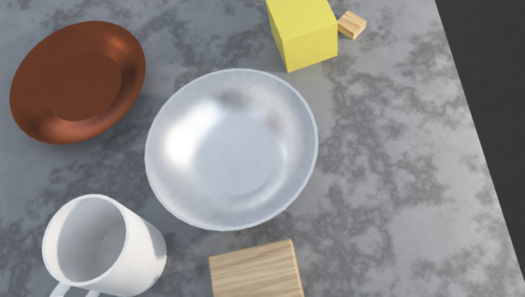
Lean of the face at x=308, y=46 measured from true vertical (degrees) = 0
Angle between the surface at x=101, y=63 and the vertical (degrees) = 90
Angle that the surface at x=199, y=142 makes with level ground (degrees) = 36
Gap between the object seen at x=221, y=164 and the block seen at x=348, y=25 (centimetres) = 12
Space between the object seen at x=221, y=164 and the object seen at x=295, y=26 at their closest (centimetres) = 4
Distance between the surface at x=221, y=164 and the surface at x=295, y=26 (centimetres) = 17
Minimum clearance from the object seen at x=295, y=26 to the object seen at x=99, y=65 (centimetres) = 16
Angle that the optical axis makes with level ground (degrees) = 65
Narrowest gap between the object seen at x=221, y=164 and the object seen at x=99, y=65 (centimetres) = 7
